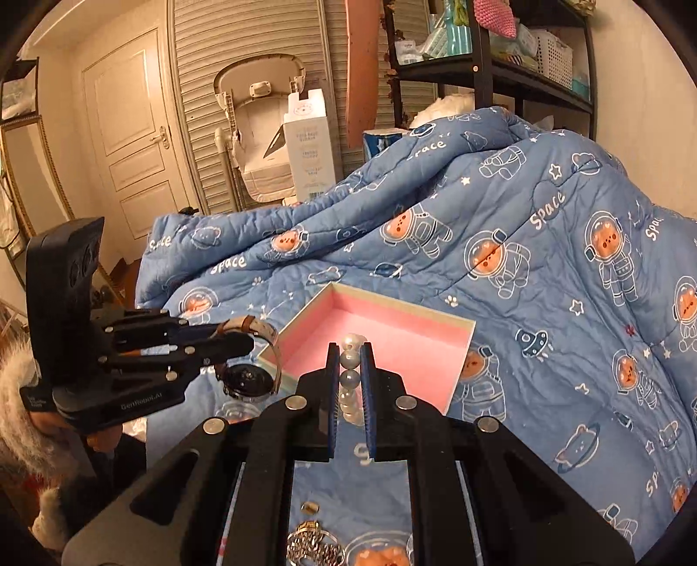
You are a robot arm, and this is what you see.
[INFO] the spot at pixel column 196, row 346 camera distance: 149 mm
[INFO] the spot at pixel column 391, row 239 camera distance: 413 mm
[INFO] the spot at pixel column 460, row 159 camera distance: 403 mm
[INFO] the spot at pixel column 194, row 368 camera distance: 136 mm
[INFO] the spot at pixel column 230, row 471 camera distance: 57 mm
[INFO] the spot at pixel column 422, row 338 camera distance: 330 mm
